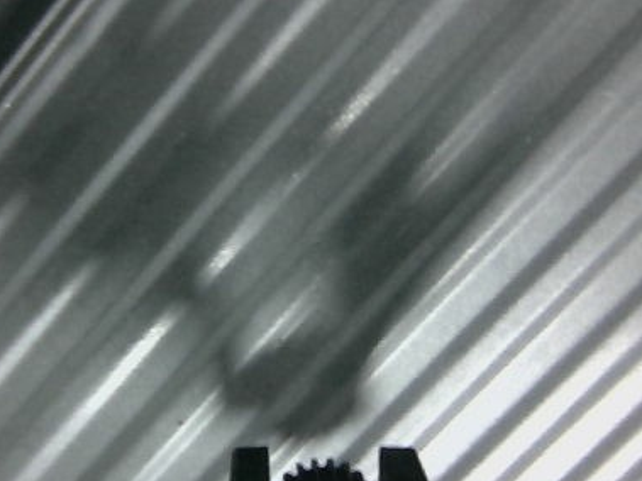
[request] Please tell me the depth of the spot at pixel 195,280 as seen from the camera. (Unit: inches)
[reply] 7.1 in
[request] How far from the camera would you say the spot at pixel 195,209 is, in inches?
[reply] 6.9 in
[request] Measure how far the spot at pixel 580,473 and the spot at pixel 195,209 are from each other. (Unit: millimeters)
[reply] 111 mm
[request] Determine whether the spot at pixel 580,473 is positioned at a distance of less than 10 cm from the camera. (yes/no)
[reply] no
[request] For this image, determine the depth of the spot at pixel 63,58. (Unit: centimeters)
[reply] 16.7 cm
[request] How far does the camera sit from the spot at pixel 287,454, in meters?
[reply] 0.191 m
